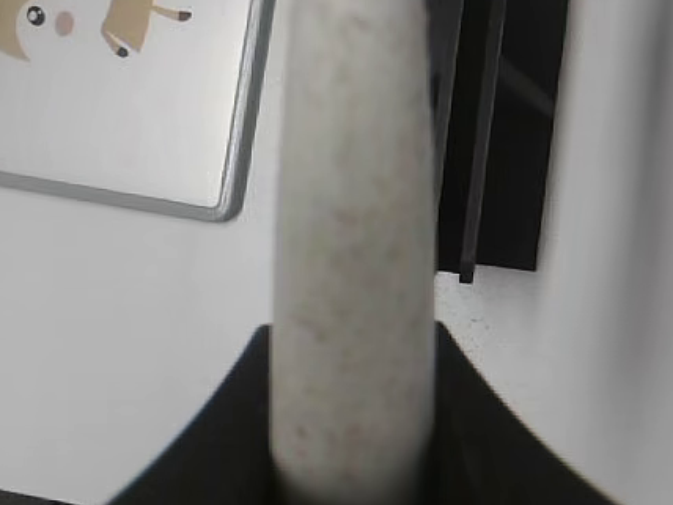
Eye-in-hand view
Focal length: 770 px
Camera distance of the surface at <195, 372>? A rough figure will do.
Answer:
about 43 centimeters
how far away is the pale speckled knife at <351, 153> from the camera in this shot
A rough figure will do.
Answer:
about 8 centimeters
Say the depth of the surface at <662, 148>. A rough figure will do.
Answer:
about 37 centimeters
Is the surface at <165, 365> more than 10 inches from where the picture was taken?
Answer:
yes
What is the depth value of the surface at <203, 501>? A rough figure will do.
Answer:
about 7 centimeters
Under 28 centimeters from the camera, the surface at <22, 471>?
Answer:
no
